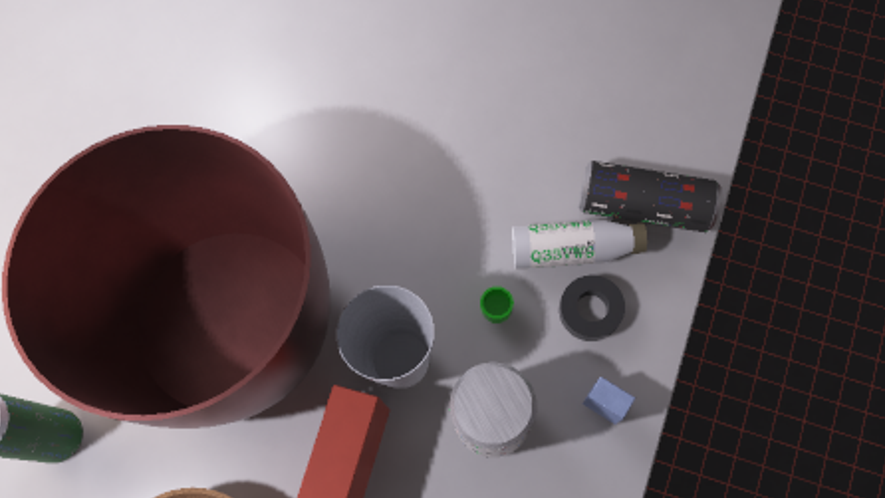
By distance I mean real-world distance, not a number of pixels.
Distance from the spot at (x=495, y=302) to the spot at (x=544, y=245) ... 7.7 cm
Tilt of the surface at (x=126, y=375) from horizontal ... 76°
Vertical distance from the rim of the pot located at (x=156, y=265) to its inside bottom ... 18.5 cm
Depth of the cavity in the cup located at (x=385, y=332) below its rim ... 12.5 cm
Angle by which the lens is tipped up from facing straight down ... 19°
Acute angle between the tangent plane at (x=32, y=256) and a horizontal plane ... 89°
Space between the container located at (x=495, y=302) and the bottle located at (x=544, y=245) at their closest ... 2.4 cm
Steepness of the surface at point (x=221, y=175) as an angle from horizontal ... 85°
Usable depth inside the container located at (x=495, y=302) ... 1.8 cm
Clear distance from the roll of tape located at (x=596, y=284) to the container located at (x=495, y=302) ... 4.7 cm
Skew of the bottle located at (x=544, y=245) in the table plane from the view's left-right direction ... 4°
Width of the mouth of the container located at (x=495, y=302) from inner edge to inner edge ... 2.7 cm
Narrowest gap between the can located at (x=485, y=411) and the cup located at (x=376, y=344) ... 3.2 cm
